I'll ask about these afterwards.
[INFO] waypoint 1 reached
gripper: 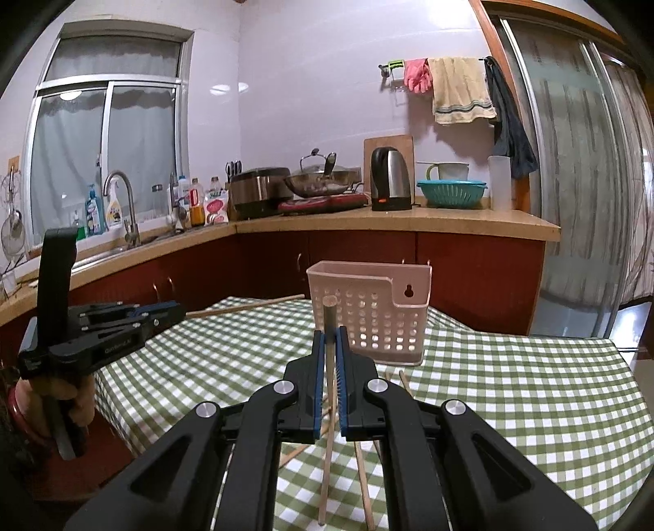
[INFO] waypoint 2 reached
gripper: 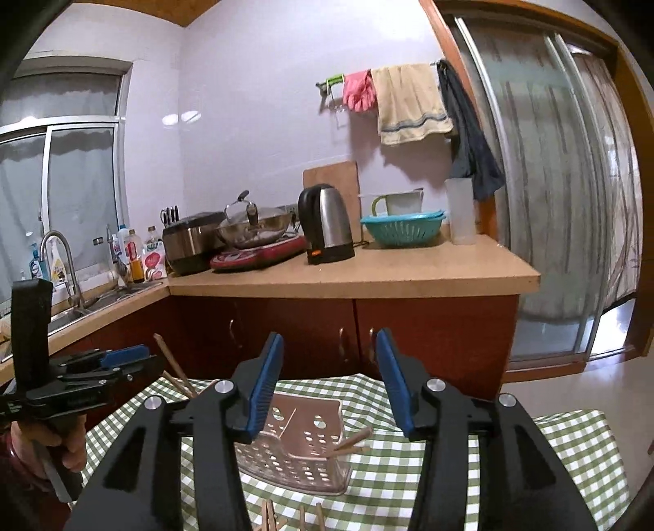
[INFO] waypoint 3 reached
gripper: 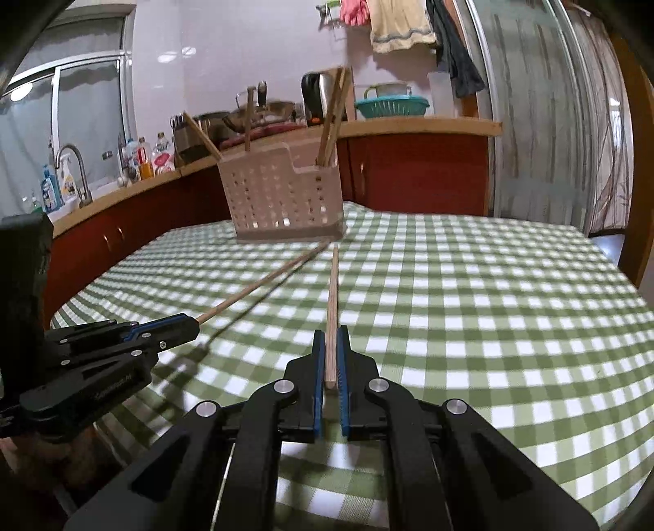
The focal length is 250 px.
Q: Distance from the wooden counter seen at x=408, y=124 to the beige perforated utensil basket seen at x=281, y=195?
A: 394 mm
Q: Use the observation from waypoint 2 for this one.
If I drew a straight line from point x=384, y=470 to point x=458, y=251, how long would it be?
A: 575 mm
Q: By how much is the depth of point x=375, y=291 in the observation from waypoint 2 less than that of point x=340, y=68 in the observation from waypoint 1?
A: 542 mm
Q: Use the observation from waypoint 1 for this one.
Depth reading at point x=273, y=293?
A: 991 mm
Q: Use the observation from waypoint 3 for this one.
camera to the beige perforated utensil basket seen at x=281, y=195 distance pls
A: 334 mm
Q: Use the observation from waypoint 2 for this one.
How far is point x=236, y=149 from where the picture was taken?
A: 1179 mm
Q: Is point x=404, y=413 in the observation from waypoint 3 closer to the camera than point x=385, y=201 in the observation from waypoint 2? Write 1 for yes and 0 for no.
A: 1
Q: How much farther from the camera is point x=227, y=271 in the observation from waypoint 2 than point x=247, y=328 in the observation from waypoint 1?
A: 343 mm
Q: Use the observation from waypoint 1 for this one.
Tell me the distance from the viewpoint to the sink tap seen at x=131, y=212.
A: 901 mm
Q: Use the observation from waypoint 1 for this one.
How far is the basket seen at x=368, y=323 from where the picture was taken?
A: 359 mm
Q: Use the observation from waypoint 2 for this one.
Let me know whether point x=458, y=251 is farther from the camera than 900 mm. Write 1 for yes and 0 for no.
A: 0
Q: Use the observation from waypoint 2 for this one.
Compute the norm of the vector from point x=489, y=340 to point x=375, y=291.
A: 283 mm
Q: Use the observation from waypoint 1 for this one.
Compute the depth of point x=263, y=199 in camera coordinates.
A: 1055 mm
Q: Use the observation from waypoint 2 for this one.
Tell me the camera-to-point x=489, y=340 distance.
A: 458 mm
